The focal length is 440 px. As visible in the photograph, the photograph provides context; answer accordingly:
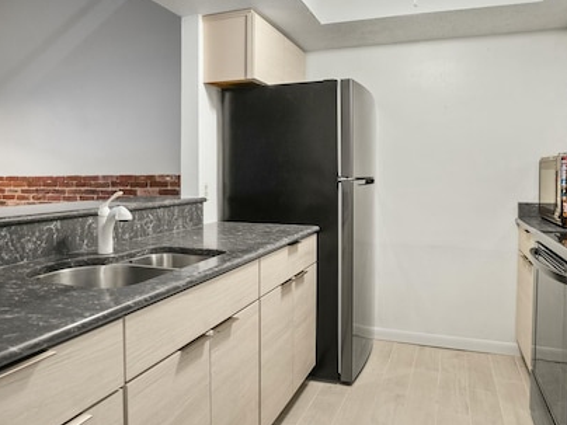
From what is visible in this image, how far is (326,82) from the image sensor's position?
8.02 feet

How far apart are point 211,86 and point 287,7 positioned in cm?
64

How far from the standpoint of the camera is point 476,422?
2.25 m

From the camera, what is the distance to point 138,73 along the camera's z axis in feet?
10.8

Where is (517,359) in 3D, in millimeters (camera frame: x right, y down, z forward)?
(1496, 937, 3016)

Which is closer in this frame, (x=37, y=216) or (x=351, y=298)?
(x=37, y=216)

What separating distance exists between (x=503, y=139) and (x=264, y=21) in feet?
5.75

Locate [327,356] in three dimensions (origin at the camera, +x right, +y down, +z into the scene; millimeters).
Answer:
(246, 814, 2609)

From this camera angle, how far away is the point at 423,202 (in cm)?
319

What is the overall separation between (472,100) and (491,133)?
26 cm

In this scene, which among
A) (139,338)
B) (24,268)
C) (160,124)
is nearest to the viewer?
(139,338)

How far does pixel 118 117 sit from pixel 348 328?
230 cm

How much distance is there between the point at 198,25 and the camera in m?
2.52

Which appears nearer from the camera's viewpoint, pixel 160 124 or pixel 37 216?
pixel 37 216

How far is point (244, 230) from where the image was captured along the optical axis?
2.32 meters

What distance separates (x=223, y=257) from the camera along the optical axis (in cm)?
160

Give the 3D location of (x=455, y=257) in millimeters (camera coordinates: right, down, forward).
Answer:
(1180, 301, 3159)

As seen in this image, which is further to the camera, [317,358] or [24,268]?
[317,358]

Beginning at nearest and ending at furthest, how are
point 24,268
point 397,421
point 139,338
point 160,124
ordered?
point 139,338 < point 24,268 < point 397,421 < point 160,124

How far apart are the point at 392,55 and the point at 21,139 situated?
314cm

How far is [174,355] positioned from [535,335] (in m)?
1.79

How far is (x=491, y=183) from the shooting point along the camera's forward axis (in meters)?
3.04

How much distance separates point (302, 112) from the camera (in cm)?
251
